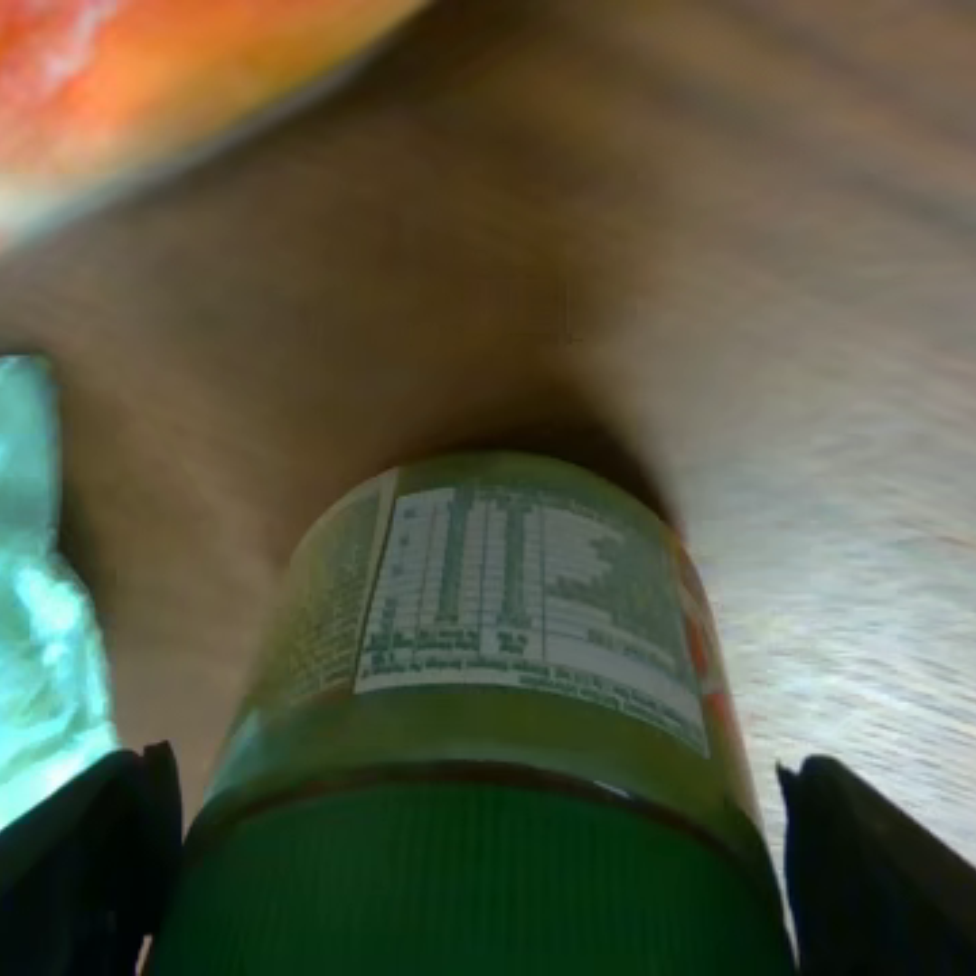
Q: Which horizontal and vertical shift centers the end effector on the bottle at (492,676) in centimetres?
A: right: 0.4 / up: 2.0
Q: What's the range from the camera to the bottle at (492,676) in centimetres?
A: 8.3
